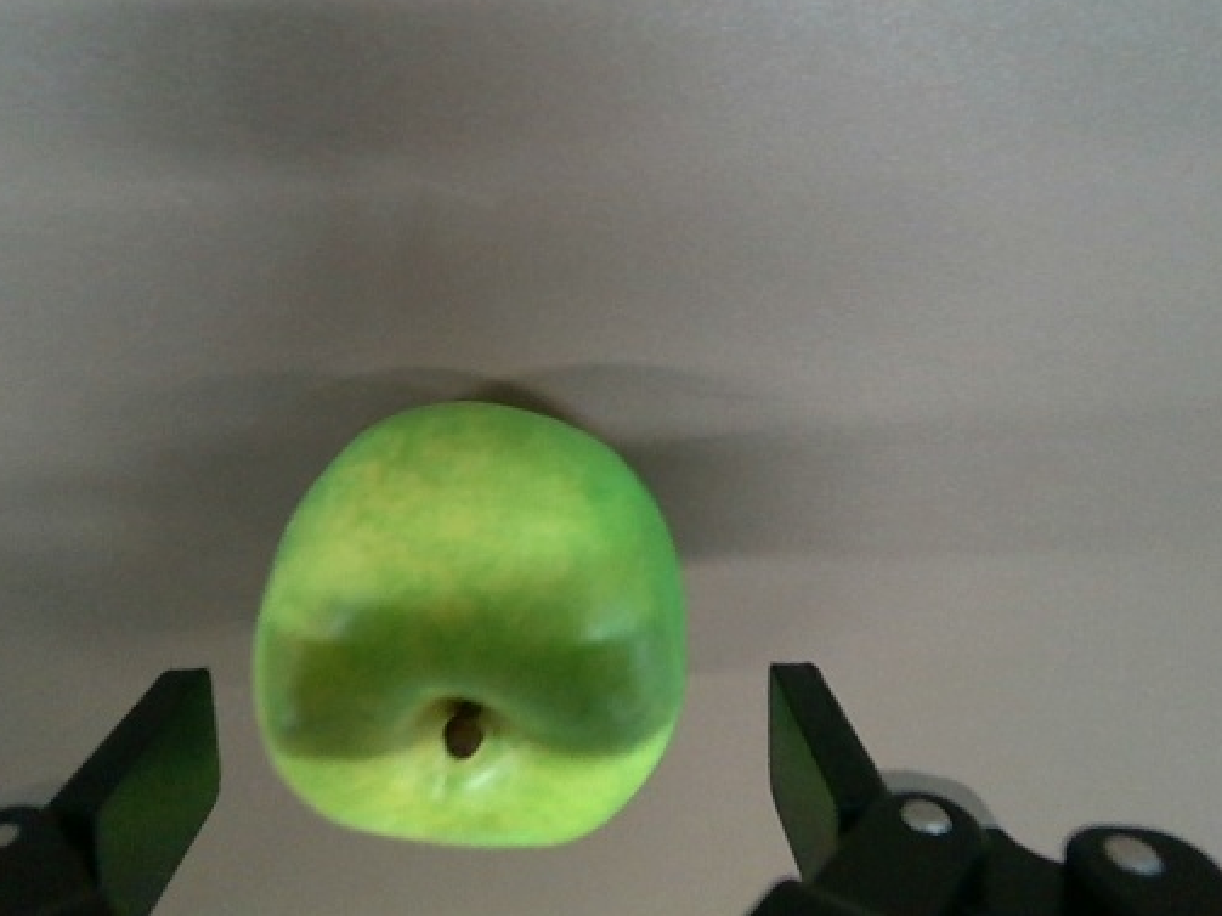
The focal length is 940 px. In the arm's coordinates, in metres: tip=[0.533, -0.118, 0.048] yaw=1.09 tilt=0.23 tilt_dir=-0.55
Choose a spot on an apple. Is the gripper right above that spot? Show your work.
Apple: pixel (470, 642)
Going straight down, the gripper lands at: (492, 683)
Gap right in the picture ~ -0.003 m
Gap up in the picture ~ 0.016 m
Picture right, in the arm's axes = (cos(yaw), sin(yaw)) = (cos(1.09), sin(1.09)) = (0.462, 0.887)
Picture up, in the arm's axes = (-sin(yaw), cos(yaw)) = (-0.887, 0.462)
Move = gap right * picture right + gap up * picture up = -0.003 * (0.462, 0.887) + 0.016 * (-0.887, 0.462) = (-0.016, 0.005) m
New position = tip + move = (0.533, -0.118) + (-0.016, 0.005) = (0.517, -0.113) m
Distance to move = sqrt((-0.016)**2 + 0.005**2) = 0.017 m
Lined up (within 0.02 m)? 0.017 < 0.02, so yes
